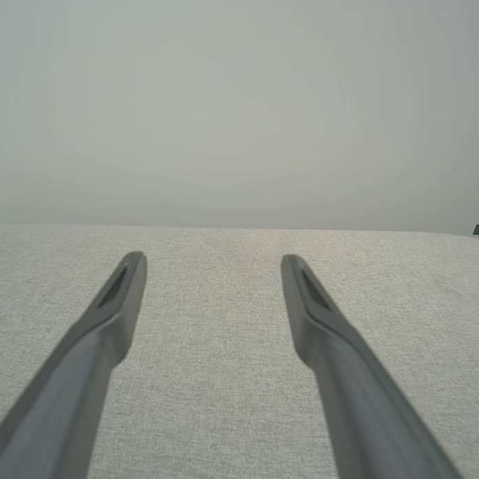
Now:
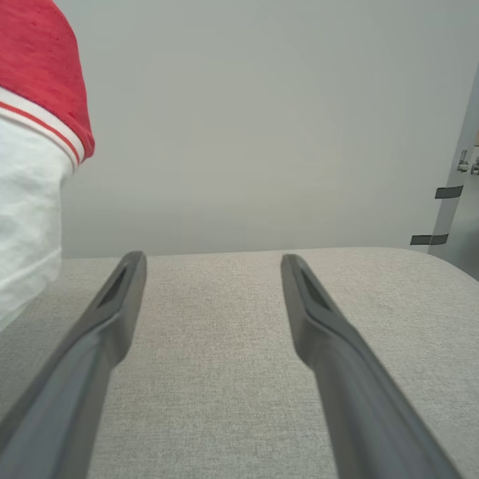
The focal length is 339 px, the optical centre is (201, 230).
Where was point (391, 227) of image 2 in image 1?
[451, 215]
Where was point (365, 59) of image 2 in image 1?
[446, 34]
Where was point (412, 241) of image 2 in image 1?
[476, 230]
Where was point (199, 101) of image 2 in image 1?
[264, 75]
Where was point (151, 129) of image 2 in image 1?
[213, 103]
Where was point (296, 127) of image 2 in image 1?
[363, 104]
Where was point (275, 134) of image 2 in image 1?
[339, 111]
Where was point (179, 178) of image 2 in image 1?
[236, 154]
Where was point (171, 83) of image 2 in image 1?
[236, 55]
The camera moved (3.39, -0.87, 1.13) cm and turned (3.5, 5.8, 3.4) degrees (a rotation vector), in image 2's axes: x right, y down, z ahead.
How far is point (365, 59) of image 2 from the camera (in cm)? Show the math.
In image 1: (446, 34)
Lens distortion: too large to triangulate
Depth by eye ≈ 50.6 cm
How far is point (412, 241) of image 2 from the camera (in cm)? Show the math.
In image 1: (476, 230)
Lens distortion: too large to triangulate
Depth by eye ≈ 63.3 cm
